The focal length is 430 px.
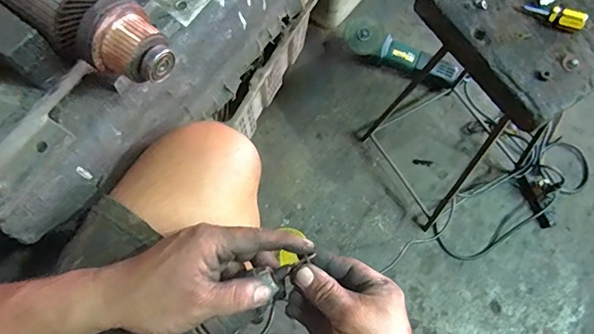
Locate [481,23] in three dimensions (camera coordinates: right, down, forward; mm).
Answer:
(241, -188, 565)

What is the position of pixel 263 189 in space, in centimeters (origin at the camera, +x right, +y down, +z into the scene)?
(-7.7, 5.3, 99.4)

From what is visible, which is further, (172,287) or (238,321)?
(238,321)

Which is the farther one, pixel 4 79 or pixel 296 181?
pixel 296 181

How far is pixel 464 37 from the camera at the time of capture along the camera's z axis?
0.569 metres

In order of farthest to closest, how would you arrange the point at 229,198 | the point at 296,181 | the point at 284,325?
the point at 296,181, the point at 284,325, the point at 229,198

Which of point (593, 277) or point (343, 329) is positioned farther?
point (593, 277)

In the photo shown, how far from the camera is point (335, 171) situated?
100.4 centimetres

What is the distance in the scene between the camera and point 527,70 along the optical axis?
53.6cm

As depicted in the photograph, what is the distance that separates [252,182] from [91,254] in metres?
0.163

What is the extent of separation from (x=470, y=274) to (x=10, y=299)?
0.854 metres

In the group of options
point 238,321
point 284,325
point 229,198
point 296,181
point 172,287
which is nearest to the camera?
point 172,287

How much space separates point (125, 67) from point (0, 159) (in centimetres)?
14.9

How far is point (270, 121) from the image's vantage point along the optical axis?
104.4 cm

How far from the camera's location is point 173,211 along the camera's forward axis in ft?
1.348

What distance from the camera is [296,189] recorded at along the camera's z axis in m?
0.991

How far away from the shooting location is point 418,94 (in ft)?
3.492

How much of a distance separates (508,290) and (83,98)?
34.93 inches

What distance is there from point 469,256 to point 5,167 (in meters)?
0.861

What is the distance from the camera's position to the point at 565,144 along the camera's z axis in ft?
3.384

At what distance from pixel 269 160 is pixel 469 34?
0.556m

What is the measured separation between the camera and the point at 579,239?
953mm

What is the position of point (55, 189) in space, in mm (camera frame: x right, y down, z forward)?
(-227, 21, 414)
